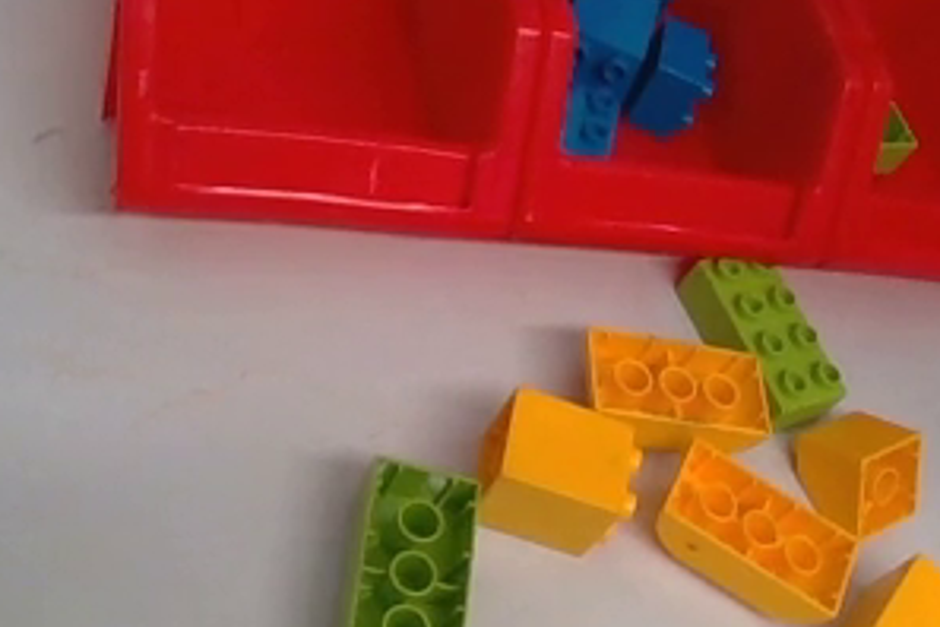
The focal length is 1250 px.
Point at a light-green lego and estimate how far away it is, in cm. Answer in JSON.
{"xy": [739, 305], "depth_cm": 43.0}
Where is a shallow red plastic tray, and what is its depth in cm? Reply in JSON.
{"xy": [346, 30], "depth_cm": 44.9}
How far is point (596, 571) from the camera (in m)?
0.382
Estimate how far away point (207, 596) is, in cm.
33.2
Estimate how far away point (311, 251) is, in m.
0.399
